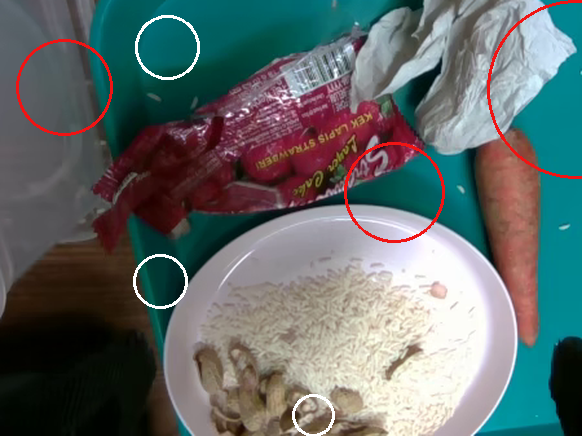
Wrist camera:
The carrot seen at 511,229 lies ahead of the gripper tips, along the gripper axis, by 10.6 cm.
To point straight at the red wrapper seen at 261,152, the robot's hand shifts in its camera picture up.
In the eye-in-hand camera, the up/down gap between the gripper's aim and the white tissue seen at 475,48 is 5.7 cm up.
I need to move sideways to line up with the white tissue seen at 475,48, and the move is 4.3 cm right.
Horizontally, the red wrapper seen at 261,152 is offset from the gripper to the left.
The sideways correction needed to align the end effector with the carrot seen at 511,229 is 7.7 cm right.
